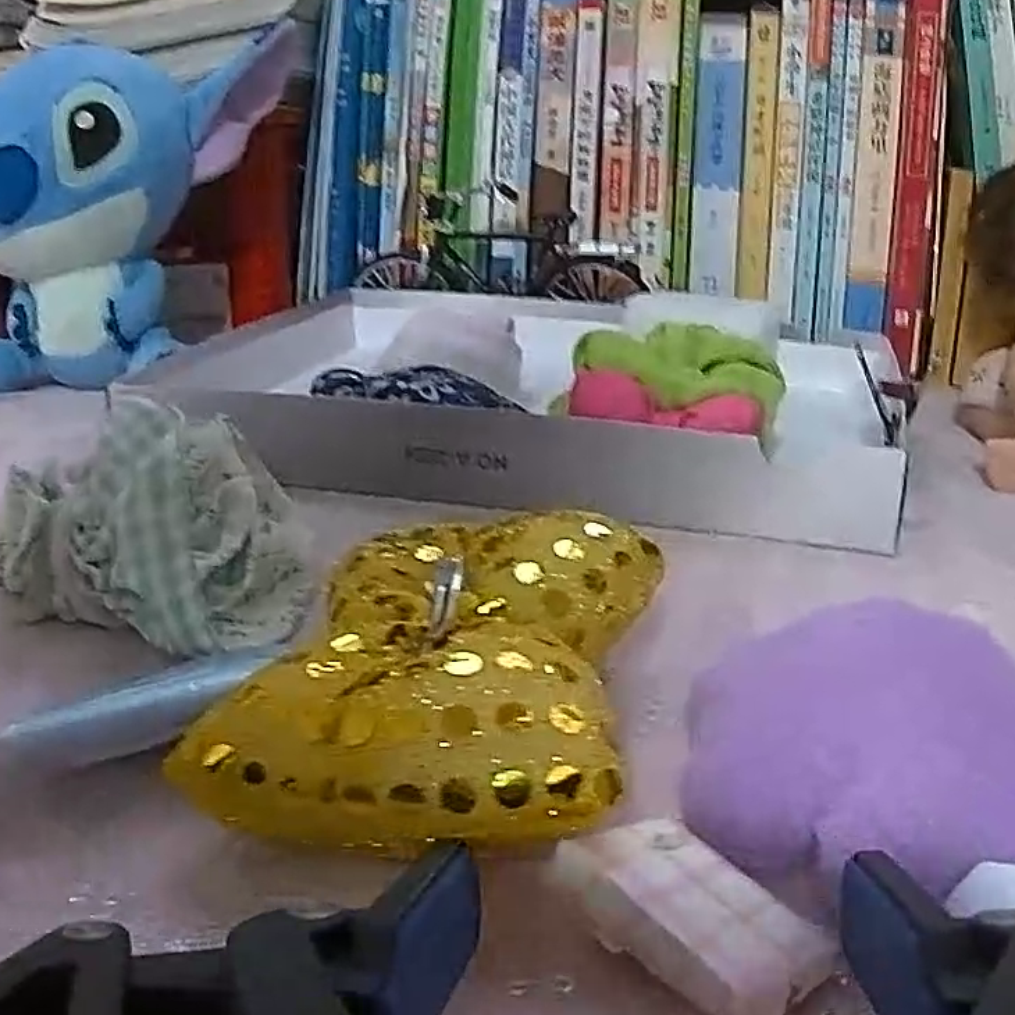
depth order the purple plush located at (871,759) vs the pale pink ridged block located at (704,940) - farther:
the purple plush
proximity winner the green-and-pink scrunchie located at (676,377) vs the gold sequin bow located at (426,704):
the gold sequin bow
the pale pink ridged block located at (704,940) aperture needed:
2.2cm
